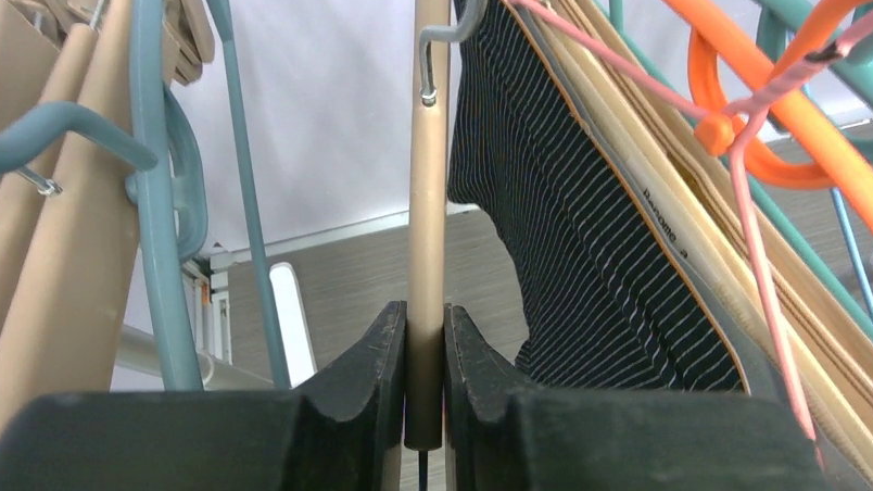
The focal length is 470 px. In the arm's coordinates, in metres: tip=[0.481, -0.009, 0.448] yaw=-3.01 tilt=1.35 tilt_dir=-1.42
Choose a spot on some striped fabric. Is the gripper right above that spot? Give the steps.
Striped fabric: pixel (624, 335)
Spot straight below the gripper: (419, 315)
Gap right in the image: about 0.099 m
Gap up in the image: about 0.024 m (measured in the arm's xy plane; from this camera angle, the point appears below the landing spot)
Image right, in the arm's axes = (cos(yaw), sin(yaw)) = (cos(-3.01), sin(-3.01)) = (-0.991, -0.131)
Image up, in the arm's axes = (-sin(yaw), cos(yaw)) = (0.131, -0.991)
Move = gap right * image right + gap up * image up = 0.099 * (-0.991, -0.131) + 0.024 * (0.131, -0.991) = (-0.095, -0.037) m
New position = tip + move = (0.481, -0.009) + (-0.095, -0.037) = (0.386, -0.046) m
Length of the move = sqrt((-0.095)^2 + (-0.037)^2) = 0.102 m
Lined up (within 0.02 m)? 0.102 >= 0.02, so no
